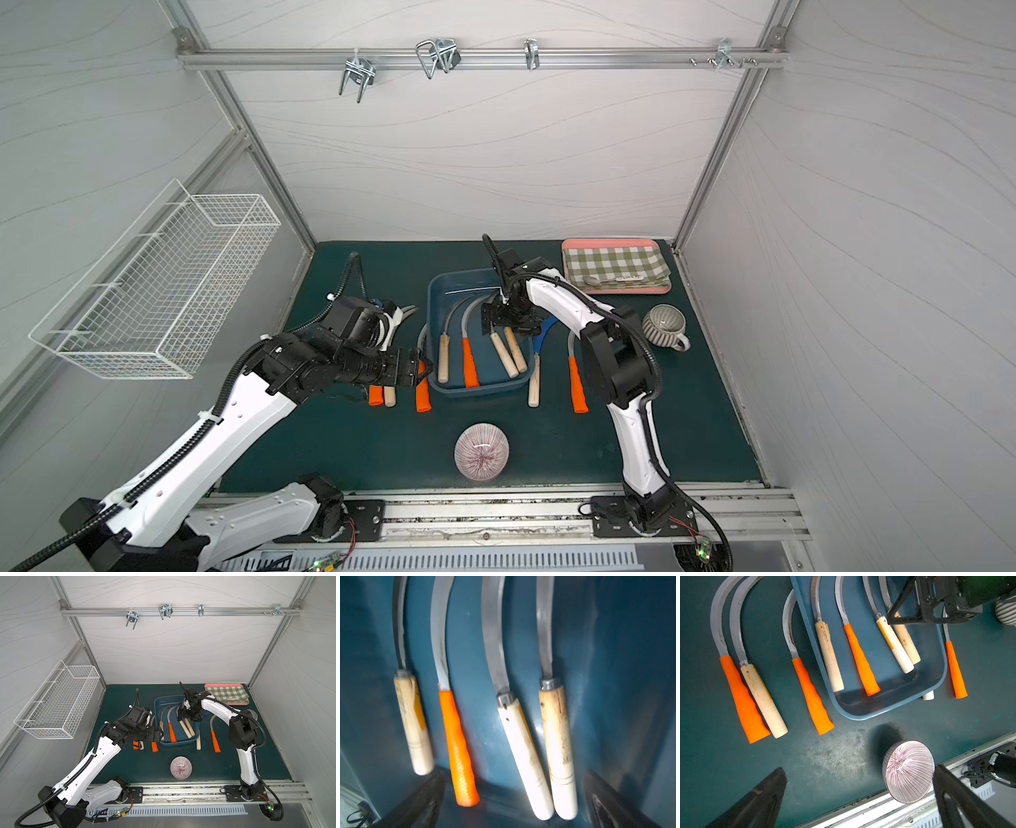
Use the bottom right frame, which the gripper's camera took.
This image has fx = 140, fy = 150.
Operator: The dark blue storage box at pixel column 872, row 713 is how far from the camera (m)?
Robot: 0.23 m
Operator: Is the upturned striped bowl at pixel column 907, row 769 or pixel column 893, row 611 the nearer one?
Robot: pixel column 893, row 611
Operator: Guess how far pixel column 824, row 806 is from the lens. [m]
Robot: 0.29 m
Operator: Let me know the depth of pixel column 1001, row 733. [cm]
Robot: 42 cm
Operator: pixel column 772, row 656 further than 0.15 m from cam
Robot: yes
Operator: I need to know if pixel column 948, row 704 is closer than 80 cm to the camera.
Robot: yes
